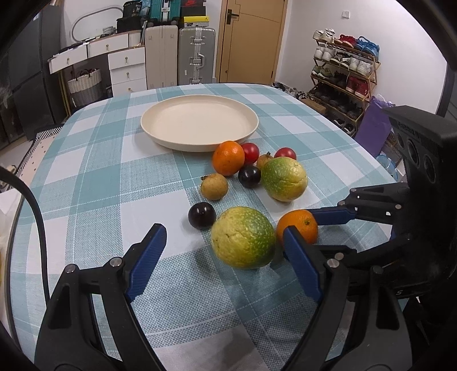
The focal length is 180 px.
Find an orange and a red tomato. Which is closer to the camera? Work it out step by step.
Orange: at (229, 155), depth ≈ 22.6 cm
Red tomato: at (284, 152), depth ≈ 25.1 cm
Compare the depths: 22.6 < 25.1
Closer to the camera: orange
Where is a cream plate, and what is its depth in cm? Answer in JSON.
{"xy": [186, 123], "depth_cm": 32.6}
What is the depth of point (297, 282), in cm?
14.4
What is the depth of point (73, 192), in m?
0.182
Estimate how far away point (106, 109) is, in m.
0.382
